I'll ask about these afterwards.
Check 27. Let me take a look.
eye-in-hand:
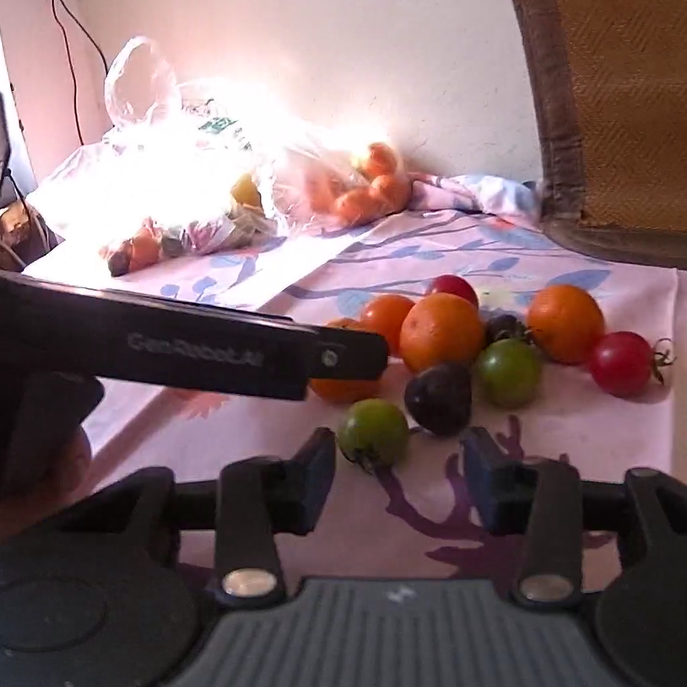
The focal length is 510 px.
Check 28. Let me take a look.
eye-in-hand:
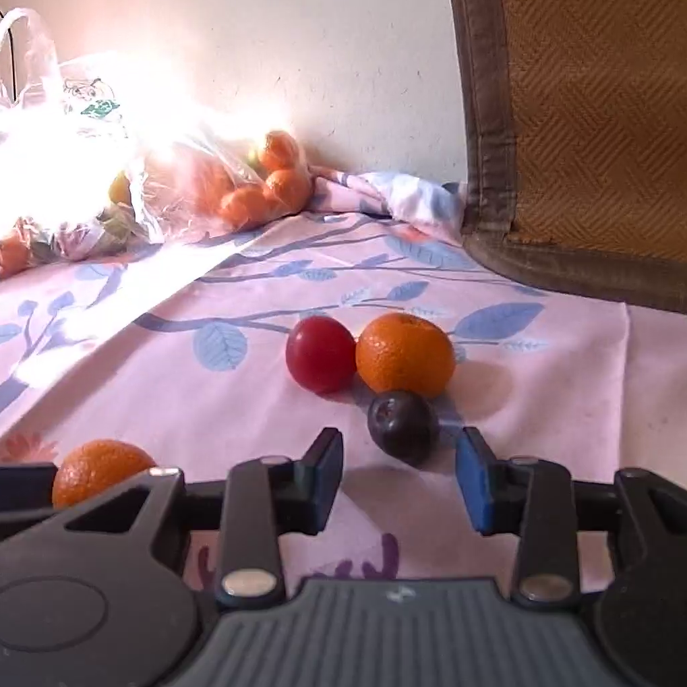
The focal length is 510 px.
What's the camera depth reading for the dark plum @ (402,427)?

Approximately 16.0 cm

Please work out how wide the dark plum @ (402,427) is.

Approximately 2.6 cm

